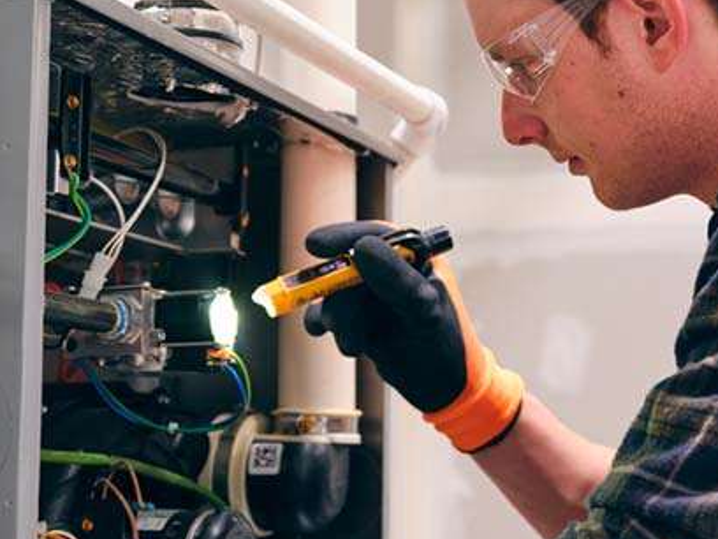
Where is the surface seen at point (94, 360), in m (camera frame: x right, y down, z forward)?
(-0.22, 0.07, 1.18)

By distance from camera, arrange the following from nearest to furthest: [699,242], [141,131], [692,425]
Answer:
1. [692,425]
2. [141,131]
3. [699,242]

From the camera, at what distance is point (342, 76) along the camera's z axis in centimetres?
128

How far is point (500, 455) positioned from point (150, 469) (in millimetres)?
348

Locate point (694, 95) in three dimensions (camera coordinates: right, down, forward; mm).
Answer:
(249, -129, 1022)

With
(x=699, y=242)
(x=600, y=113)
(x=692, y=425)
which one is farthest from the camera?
(x=699, y=242)

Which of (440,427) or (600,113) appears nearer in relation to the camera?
(600,113)

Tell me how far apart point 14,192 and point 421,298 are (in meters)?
0.41

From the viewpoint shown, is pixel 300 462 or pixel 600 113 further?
pixel 300 462

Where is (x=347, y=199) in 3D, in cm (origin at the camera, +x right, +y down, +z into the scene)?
(-1, -7, 140)

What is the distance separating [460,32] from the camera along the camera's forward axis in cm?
245

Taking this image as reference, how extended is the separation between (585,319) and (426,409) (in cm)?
104

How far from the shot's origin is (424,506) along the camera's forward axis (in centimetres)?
235

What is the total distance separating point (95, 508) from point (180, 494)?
149 millimetres

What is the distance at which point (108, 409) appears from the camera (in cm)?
124

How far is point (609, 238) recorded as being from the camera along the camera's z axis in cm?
231

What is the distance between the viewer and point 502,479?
1392mm

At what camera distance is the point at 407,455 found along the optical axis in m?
2.34

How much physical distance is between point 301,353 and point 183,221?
0.56ft

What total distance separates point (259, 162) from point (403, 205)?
3.25ft

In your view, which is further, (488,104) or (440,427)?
(488,104)

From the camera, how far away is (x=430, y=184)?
2419 millimetres

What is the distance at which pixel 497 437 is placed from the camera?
136cm
